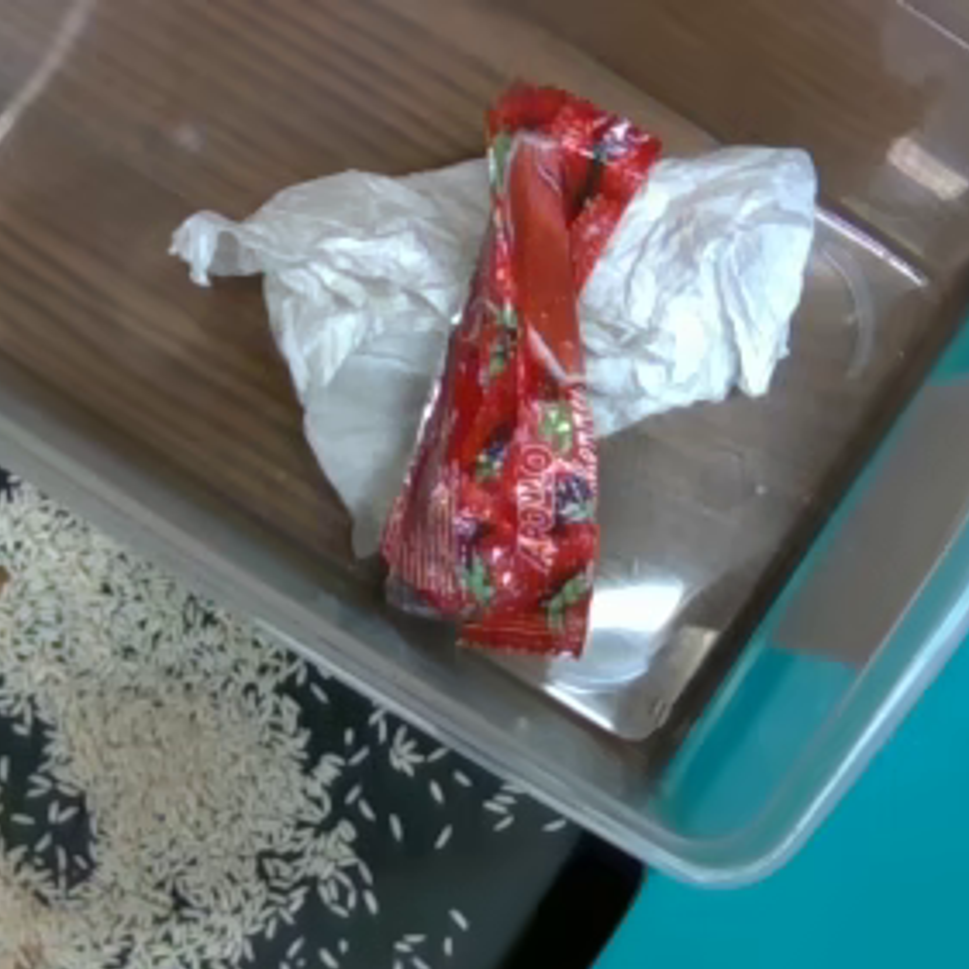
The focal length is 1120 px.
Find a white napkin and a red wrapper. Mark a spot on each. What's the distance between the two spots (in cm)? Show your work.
White napkin: at (363, 243), depth ≈ 26.0 cm
Red wrapper: at (491, 518), depth ≈ 26.8 cm
Difference in the image plane ≈ 7.0 cm
Depth difference = 26.8 - 26.0 = 0.8 cm
Straight-line distance = sqrt(difference in the image plane^2 + depth difference^2) = sqrt(7.0^2 + 0.8^2) = 7.0 cm
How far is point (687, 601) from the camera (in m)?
0.32
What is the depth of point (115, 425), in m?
0.32
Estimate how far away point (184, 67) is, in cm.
31.3
